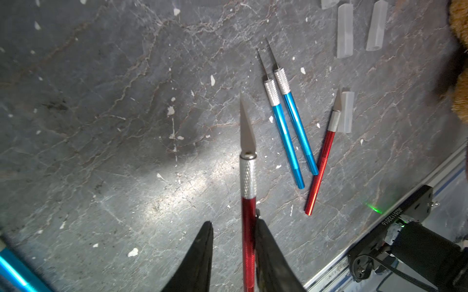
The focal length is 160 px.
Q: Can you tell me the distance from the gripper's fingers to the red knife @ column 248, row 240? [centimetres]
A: 1.5
